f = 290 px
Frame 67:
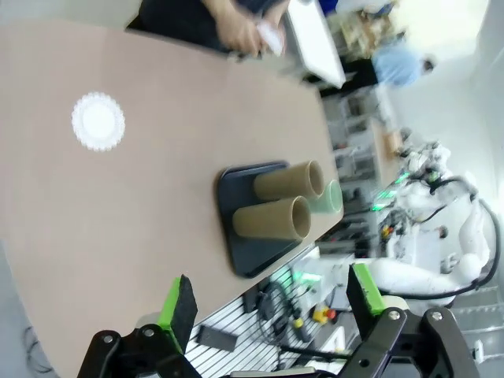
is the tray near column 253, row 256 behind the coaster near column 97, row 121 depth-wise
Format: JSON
{"value": true}
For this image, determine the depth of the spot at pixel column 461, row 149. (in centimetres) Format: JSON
{"value_cm": 384.5}
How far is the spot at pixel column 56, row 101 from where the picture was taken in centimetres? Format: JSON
{"value_cm": 35.3}
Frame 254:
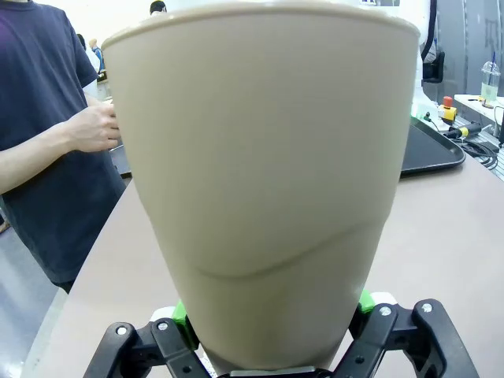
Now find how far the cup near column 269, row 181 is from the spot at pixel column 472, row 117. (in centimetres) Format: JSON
{"value_cm": 133.9}
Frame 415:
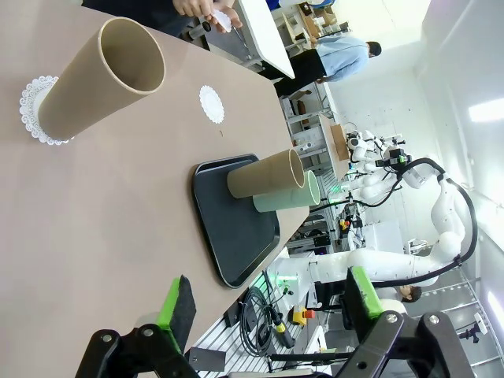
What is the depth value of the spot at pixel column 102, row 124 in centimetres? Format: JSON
{"value_cm": 36.8}
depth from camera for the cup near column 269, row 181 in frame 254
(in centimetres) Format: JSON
{"value_cm": 5.2}
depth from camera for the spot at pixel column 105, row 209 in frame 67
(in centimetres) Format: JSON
{"value_cm": 40.9}
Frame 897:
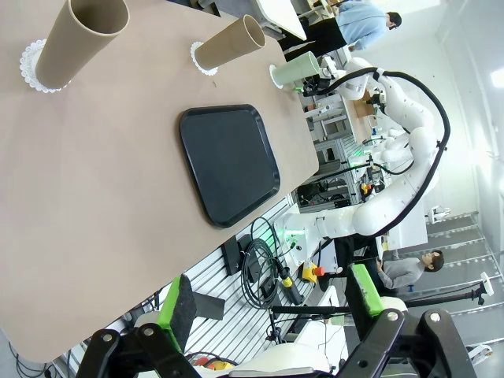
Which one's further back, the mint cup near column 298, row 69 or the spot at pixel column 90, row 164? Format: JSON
{"value": "mint cup near column 298, row 69"}
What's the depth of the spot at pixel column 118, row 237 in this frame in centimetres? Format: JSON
{"value_cm": 40.3}
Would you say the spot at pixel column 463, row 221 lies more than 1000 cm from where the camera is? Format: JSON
{"value": false}
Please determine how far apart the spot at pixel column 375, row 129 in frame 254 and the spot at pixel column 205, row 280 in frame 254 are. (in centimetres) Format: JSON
{"value_cm": 5.3}
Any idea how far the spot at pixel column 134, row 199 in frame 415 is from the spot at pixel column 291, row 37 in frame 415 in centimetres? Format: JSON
{"value_cm": 418.5}
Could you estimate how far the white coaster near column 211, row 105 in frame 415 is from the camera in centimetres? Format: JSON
{"value_cm": 65.4}
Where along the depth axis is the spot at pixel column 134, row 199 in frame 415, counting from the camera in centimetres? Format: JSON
{"value_cm": 39.8}
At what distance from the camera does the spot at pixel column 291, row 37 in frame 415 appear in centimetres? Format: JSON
{"value_cm": 380.8}
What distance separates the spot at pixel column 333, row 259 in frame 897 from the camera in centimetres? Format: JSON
{"value_cm": 236.4}
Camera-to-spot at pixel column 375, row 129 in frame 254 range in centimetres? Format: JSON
{"value_cm": 5.1}
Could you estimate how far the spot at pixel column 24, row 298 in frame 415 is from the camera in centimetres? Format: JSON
{"value_cm": 21.7}
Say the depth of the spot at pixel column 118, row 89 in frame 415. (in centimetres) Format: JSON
{"value_cm": 21.8}
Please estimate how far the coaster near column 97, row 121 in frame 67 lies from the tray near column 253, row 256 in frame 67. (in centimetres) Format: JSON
{"value_cm": 46.4}
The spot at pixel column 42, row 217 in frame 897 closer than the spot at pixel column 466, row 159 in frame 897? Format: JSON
{"value": true}
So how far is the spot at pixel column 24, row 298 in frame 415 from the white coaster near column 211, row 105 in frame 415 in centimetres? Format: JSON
{"value_cm": 56.0}
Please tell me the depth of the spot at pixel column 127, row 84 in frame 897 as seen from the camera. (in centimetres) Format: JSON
{"value_cm": 45.9}
